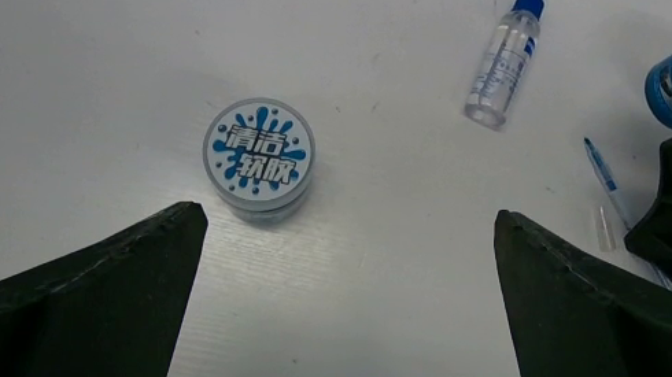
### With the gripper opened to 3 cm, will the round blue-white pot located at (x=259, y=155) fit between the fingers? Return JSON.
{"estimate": false}

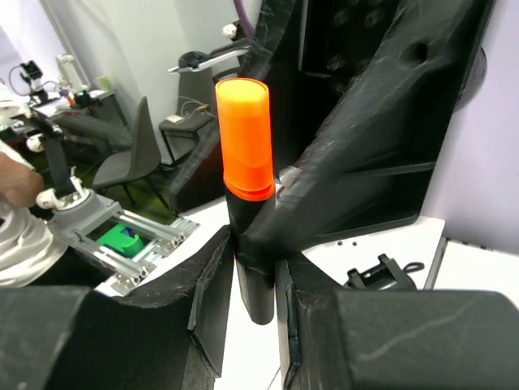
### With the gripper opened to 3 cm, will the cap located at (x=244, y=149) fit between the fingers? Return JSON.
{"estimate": true}

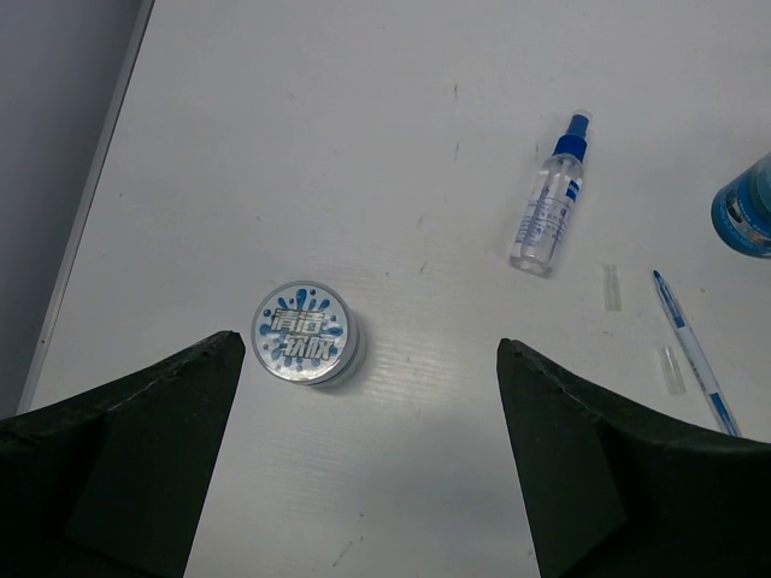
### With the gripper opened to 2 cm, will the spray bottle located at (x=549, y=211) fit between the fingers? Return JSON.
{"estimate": false}

